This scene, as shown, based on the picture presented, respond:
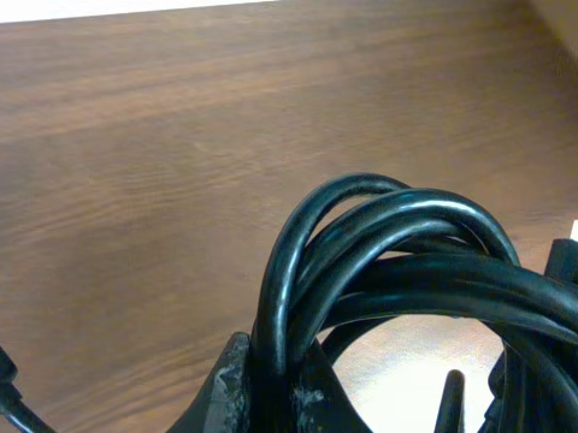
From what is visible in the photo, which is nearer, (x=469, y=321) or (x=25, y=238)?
(x=25, y=238)

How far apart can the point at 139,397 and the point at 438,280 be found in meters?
0.30

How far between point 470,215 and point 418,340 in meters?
0.34

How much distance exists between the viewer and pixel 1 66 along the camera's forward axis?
0.38m

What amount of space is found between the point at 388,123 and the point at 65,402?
0.45m

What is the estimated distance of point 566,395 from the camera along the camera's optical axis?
9.0 centimetres

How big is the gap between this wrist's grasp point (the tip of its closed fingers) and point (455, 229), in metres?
0.05

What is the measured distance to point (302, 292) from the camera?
76 mm

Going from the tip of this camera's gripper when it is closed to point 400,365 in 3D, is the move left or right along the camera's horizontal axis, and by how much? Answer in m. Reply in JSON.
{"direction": "right", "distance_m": 0.111}

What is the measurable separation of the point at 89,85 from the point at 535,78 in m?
0.66

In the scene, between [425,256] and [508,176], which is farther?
[508,176]

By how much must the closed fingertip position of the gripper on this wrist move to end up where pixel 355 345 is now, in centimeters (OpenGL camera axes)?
(6.6, -9.0, -28.0)

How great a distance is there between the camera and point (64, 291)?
0.32m

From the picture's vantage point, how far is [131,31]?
1.458 feet

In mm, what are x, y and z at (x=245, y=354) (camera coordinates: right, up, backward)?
(-9, -28, -79)

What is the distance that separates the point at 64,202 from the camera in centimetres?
34.9

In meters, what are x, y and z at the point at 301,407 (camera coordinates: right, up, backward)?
(0.002, -0.031, -0.063)

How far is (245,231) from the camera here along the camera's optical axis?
1.274 feet

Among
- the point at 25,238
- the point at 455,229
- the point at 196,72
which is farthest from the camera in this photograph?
the point at 196,72

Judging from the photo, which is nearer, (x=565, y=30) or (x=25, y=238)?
(x=25, y=238)

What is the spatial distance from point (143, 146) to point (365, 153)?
9.91 inches

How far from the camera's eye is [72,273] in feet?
1.08

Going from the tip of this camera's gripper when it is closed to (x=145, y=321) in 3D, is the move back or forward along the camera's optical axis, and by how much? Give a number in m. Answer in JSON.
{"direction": "forward", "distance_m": 0.235}

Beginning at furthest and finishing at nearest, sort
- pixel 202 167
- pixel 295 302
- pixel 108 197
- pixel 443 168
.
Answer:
pixel 443 168
pixel 202 167
pixel 108 197
pixel 295 302

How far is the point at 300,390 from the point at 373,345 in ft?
1.10

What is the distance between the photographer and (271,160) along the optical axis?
430mm

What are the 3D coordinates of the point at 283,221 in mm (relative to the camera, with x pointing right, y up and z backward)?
(-6, -6, -405)
